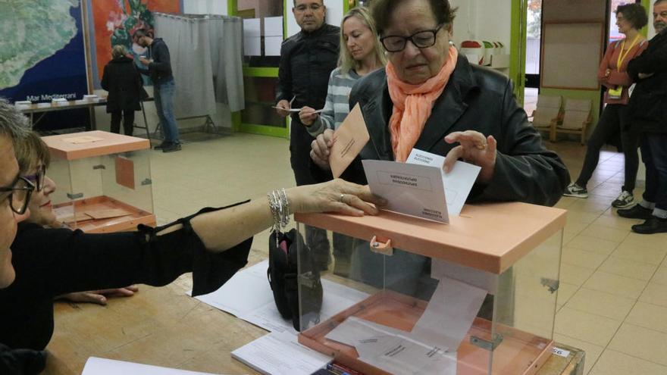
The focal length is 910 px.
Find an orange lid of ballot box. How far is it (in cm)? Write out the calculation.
Pixel: (458, 236)
Edge pixels: (296, 220), (562, 227)
Apparent size = √((562 - 296)² + (227 - 220)²) = 266 px
Actual size ≈ 49.6 cm
Distance = focal length · actual size / apparent size = 910 · 49.6 / 266 = 169.7 cm
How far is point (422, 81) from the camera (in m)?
2.10
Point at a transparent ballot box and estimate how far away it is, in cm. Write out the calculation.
Pixel: (101, 181)
Edge pixels: (43, 137), (155, 222)
Apparent size = √((155 - 43)² + (222 - 137)²) = 141 px
Actual size ≈ 47.1 cm
Distance = focal length · actual size / apparent size = 910 · 47.1 / 141 = 304.0 cm
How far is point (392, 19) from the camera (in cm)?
203.4
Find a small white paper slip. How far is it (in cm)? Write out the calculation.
Pixel: (408, 188)
Edge pixels: (361, 163), (446, 207)
Apparent size = √((446 - 361)² + (207 - 163)²) = 96 px
Actual size ≈ 18.2 cm
Distance = focal length · actual size / apparent size = 910 · 18.2 / 96 = 172.5 cm
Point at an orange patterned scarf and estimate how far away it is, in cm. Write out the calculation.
Pixel: (413, 105)
Edge pixels: (393, 154), (452, 46)
Apparent size = √((452 - 393)² + (154 - 46)²) = 123 px
Actual size ≈ 28.4 cm
Distance = focal length · actual size / apparent size = 910 · 28.4 / 123 = 210.1 cm
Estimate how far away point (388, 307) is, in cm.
192.0
